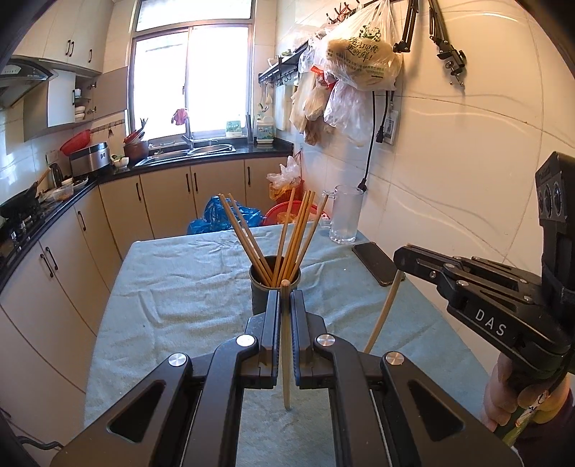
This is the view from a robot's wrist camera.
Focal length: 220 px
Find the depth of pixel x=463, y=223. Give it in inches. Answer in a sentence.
The z-distance from the camera to pixel x=463, y=223 is 16.7 in.
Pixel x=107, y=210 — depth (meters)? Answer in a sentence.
Pixel x=107, y=210 has a depth from the camera of 1.211 m.
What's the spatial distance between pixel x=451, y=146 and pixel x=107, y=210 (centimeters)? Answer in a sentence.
From pixel x=451, y=146 to pixel x=107, y=210 it is 189.2 cm.
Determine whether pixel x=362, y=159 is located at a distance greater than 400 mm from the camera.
Yes.
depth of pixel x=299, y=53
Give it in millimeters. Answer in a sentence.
The depth of pixel x=299, y=53 is 854 mm.
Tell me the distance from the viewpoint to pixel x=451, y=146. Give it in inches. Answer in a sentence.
From the lens, pixel x=451, y=146 is about 16.1 in away.
